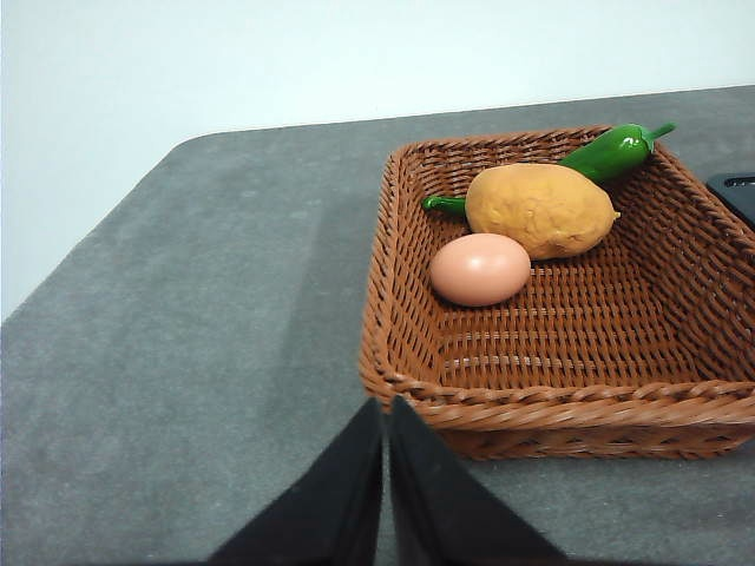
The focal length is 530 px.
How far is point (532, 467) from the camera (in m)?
0.242
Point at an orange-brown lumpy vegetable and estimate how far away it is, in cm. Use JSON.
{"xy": [540, 209], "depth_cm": 32.6}
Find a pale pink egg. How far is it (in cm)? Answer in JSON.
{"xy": [480, 269], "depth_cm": 30.3}
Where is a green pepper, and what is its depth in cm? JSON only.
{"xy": [610, 151], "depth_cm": 36.8}
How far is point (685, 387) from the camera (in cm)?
19.0
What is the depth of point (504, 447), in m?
0.231
